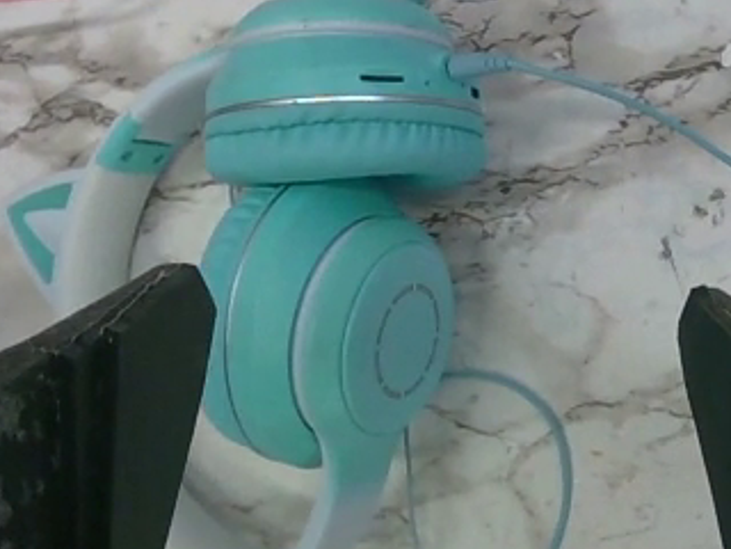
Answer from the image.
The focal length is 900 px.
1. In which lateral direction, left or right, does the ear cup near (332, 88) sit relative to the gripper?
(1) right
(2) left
2
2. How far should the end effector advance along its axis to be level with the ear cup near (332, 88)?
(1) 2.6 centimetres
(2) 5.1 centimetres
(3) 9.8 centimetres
3
